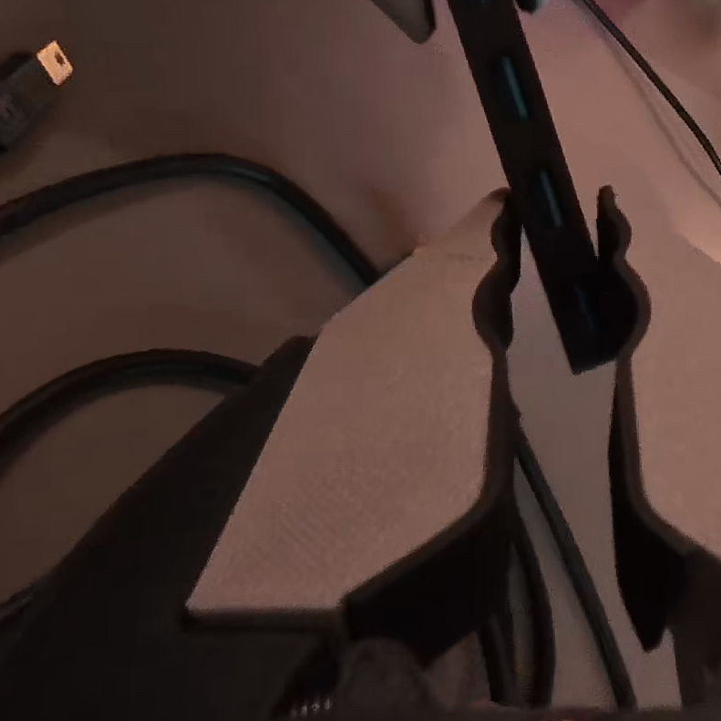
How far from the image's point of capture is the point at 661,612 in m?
0.072

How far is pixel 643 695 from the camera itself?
0.212 metres

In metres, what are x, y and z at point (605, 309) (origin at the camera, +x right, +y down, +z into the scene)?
(0.044, -0.009, 0.126)

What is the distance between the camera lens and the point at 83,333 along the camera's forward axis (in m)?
0.161

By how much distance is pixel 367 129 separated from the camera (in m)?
0.216

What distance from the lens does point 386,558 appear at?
7.2 centimetres

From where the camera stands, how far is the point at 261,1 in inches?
8.19

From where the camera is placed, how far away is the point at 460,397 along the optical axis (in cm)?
8.7

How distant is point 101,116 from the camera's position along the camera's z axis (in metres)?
0.174

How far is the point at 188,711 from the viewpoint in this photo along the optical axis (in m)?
0.066
